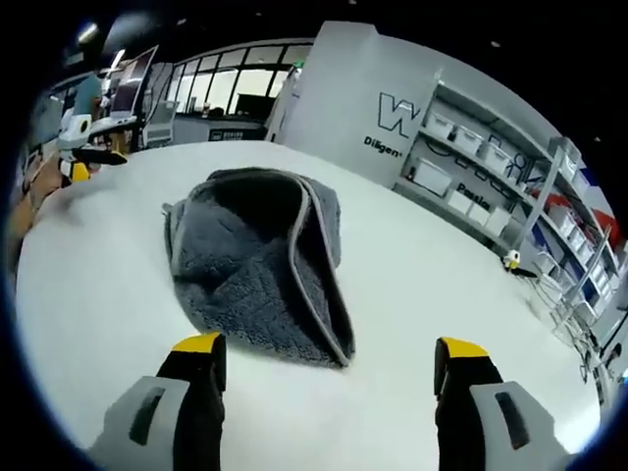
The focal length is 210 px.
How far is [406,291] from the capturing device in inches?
11.88

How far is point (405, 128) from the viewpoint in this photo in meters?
2.116

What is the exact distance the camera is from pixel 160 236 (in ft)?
0.718

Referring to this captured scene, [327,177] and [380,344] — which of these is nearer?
[380,344]

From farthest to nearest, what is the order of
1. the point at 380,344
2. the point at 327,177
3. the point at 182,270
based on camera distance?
the point at 327,177 > the point at 380,344 > the point at 182,270

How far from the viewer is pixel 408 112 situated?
201.4 centimetres

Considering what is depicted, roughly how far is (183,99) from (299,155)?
18.230 ft

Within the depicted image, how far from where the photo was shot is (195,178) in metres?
0.399

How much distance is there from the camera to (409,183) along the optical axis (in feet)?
6.169

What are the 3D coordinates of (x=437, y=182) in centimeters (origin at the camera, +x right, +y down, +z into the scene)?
(118.6, -65.8, 190.0)

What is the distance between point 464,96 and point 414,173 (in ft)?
3.437

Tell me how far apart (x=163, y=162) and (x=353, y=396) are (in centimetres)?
67.4

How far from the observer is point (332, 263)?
0.593 feet

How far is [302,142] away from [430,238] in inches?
98.17

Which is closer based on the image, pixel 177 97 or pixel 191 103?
pixel 191 103

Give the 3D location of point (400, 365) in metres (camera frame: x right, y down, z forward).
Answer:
(0.082, 0.131, 0.185)

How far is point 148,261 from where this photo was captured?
180 millimetres

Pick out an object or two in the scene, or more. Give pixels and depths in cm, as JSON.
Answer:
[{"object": "towel", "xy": [263, 260], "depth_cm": 18.2}]
